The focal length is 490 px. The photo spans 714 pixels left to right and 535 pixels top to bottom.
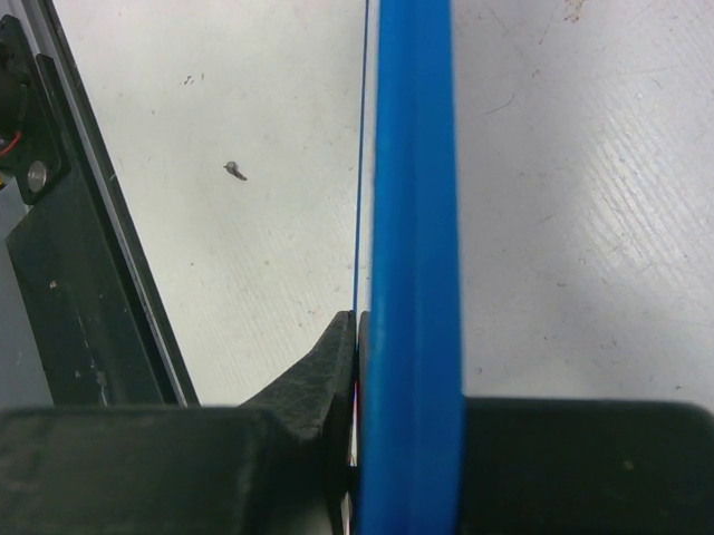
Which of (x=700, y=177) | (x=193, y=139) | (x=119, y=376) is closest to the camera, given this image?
(x=700, y=177)

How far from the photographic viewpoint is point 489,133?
271 mm

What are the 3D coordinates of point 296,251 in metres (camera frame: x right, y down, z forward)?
(-0.041, -0.011, 0.332)

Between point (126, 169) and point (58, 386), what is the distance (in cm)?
21.2

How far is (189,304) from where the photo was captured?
379 mm

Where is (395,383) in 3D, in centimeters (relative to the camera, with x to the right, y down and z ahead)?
(0.5, 1.4, 6.0)

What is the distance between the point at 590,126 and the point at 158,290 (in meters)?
0.332

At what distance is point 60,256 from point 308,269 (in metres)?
0.276

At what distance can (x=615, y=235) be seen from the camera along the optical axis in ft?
0.784

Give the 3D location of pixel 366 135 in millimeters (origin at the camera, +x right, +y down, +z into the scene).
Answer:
(6, -84, 308)

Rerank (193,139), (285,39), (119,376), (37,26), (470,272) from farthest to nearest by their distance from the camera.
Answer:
(37,26) > (119,376) > (193,139) > (285,39) > (470,272)

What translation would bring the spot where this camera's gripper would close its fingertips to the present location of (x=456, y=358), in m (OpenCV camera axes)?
(0.011, -0.007, -0.089)

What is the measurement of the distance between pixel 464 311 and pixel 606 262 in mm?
78

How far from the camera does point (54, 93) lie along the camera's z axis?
1.522 feet

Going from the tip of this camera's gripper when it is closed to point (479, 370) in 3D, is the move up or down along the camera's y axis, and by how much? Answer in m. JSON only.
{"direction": "down", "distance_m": 0.040}

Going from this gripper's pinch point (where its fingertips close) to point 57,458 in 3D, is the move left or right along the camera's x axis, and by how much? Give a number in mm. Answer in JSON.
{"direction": "left", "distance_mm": 22}

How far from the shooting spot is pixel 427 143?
0.228 ft

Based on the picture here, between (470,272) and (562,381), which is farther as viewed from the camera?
(470,272)

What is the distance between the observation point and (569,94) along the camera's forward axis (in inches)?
9.90

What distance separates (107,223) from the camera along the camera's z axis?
42.9 centimetres

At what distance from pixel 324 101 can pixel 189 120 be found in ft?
0.414

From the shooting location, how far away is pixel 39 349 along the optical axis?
0.469 metres

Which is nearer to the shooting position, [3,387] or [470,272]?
[470,272]

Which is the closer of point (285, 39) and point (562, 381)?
point (562, 381)

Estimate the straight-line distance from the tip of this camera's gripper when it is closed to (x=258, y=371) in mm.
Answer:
215

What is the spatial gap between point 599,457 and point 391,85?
0.058 m

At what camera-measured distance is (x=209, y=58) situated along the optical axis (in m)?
0.376
